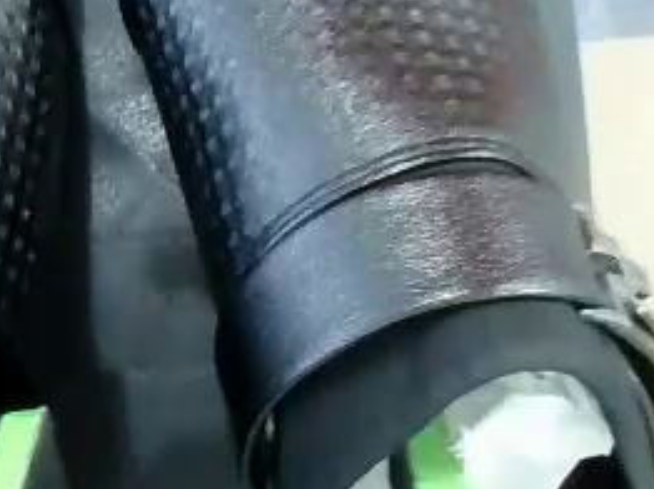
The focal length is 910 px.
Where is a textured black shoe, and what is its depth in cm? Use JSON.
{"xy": [330, 13], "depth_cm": 15.6}
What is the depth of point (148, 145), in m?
0.223
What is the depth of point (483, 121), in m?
0.145
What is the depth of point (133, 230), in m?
0.224
